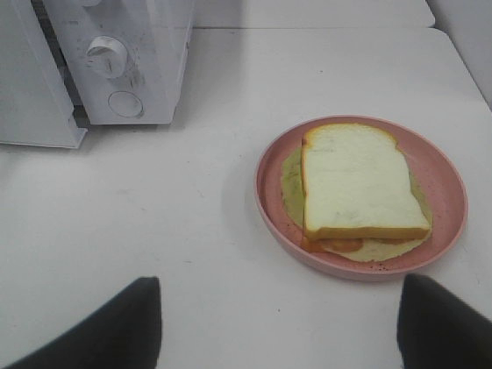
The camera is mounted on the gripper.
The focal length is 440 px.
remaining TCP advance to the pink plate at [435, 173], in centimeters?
I'd say 33.8 centimeters.
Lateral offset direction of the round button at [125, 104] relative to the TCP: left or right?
Going by the photo, left.
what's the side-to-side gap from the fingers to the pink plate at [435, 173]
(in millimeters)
For the pink plate at [435, 173]: 171 millimeters to the right.
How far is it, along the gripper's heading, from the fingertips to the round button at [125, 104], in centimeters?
Close to 39.1 centimeters.
